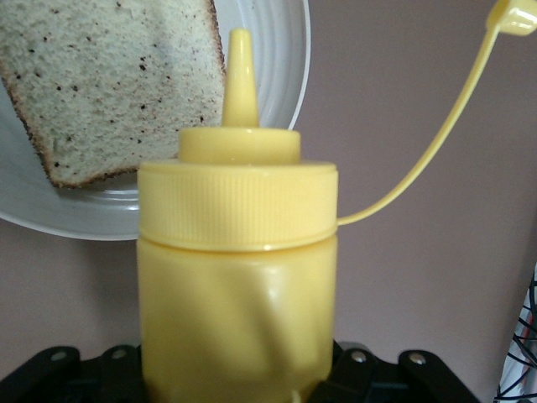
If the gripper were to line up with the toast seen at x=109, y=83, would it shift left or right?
Left

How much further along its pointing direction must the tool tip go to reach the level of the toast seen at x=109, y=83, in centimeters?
1.2 centimeters

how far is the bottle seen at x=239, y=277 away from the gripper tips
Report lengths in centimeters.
10.3 centimeters

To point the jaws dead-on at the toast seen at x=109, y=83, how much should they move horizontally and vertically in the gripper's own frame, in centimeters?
Left: 7.0 centimeters / up: 11.9 centimeters

